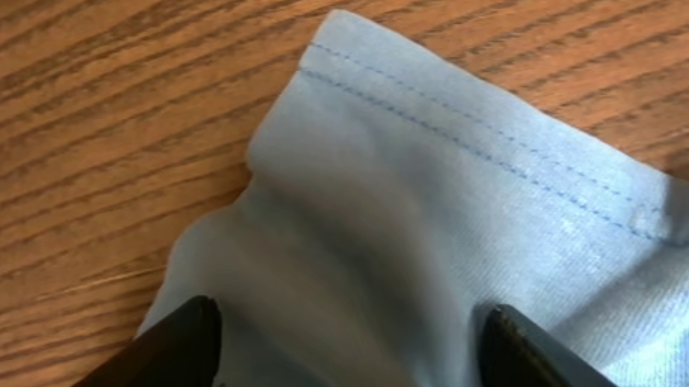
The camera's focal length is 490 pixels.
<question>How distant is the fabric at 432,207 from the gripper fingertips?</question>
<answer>2.9 cm</answer>
